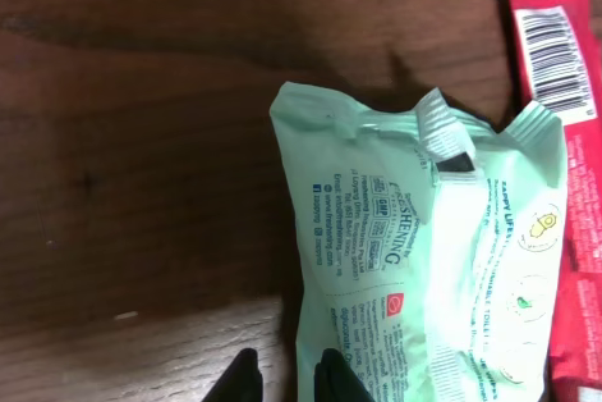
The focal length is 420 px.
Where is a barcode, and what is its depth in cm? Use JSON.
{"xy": [555, 63], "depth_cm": 11.5}
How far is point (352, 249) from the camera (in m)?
0.09
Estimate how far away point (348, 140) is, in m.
0.09
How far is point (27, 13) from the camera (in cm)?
9.4
